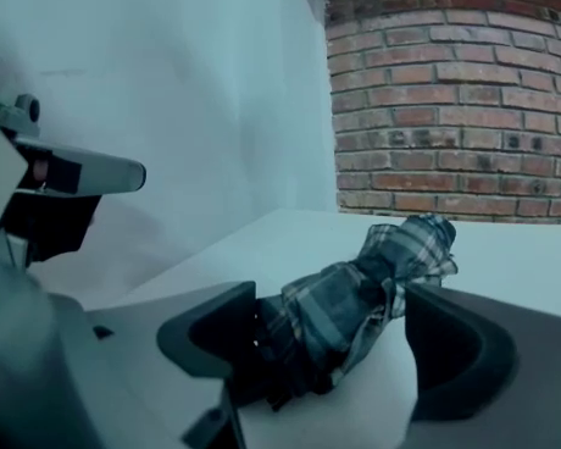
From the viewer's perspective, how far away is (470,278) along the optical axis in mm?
131

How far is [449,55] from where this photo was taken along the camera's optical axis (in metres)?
0.210

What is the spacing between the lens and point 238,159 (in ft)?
1.489

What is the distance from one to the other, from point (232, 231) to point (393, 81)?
0.578m

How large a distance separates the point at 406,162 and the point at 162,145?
0.567 metres

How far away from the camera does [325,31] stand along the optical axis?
1.199 ft

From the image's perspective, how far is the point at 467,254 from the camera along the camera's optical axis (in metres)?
0.160

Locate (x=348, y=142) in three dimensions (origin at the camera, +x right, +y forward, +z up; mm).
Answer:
(190, 470, 238)

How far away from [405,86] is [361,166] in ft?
0.851

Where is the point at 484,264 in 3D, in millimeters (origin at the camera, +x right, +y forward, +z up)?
(234, 136, -61)

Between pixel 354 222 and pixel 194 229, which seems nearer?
pixel 354 222

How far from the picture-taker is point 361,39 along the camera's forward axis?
322 mm

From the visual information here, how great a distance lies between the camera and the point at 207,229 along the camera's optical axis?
0.419 metres

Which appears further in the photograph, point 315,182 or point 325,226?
point 315,182

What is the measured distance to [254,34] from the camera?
1.019 feet

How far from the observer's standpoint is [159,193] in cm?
32.5

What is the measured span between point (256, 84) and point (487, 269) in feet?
1.753

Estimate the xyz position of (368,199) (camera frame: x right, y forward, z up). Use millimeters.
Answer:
(261, 500, 71)

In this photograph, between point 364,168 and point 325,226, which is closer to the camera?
point 325,226

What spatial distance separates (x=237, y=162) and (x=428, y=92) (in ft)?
1.742

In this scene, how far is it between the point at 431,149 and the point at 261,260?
47.8cm
